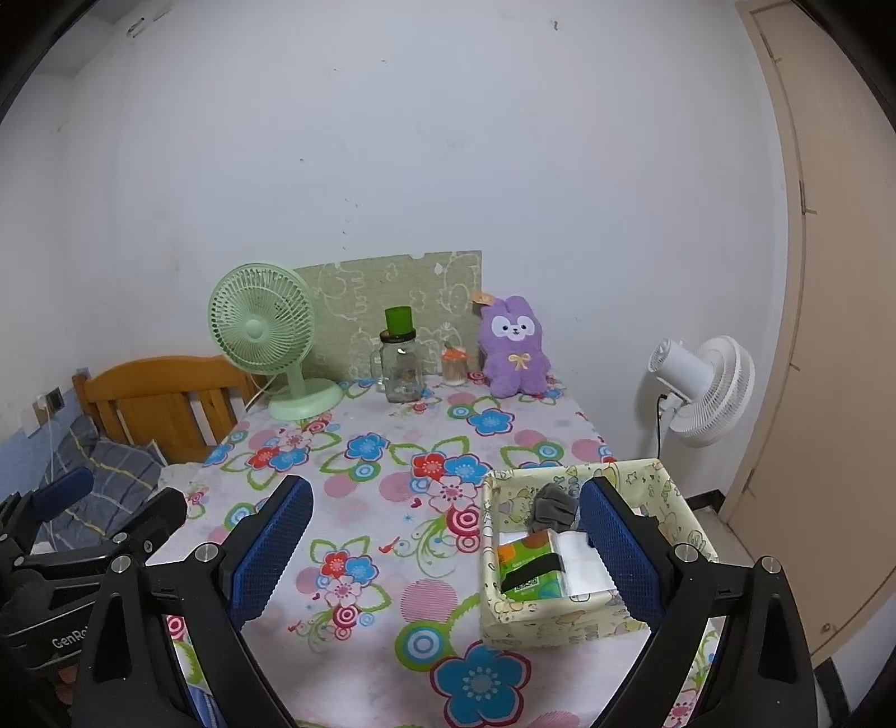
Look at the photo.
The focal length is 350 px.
> Which half of a mirrored copy of this photo contains the white fan at (710, 382), right or left?
Left.
> Looking from the camera, where would a wedge on the green desk fan at (259, 307) stop it from drifting sideways into the purple plush toy at (518, 365), left or right?
Right.
> If the white fan at (710, 382) gets towed away from the middle of the image, which side goes first, left or right?
Right.
> In a list sorted by increasing x-coordinate, would an object exactly at the image centre come before or after the green desk fan at (259, 307)?
After.
